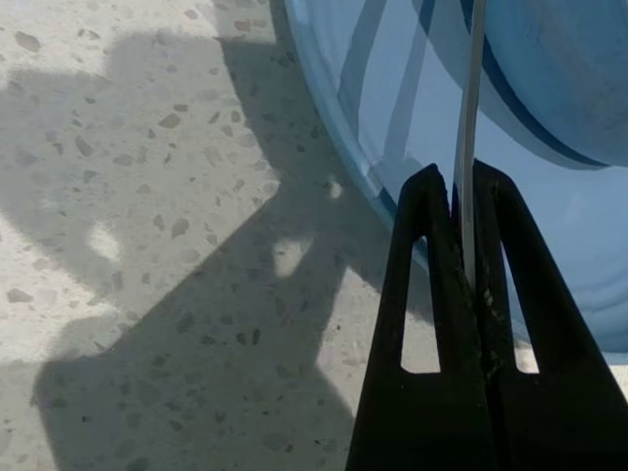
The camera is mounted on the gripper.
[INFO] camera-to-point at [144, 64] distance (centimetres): 13.9
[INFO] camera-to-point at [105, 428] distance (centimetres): 12.7
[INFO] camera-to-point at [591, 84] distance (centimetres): 14.9
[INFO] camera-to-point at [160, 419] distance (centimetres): 13.1
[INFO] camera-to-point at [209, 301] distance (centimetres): 13.8
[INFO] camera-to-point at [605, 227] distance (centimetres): 18.6
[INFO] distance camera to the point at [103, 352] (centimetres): 12.9
